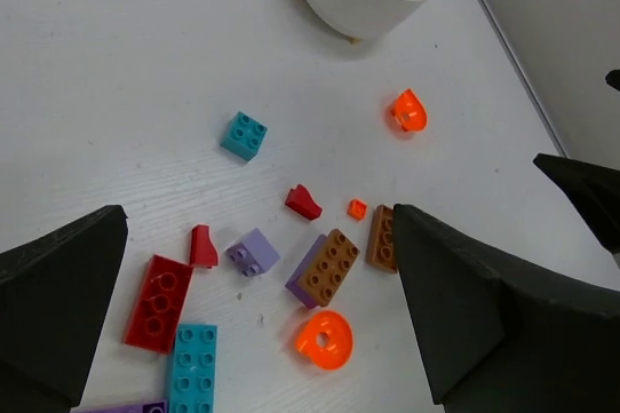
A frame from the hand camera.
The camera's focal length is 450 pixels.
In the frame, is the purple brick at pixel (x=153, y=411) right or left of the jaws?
left
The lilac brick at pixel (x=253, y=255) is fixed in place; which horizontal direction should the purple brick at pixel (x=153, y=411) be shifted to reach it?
right
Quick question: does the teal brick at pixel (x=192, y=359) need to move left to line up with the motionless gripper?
no
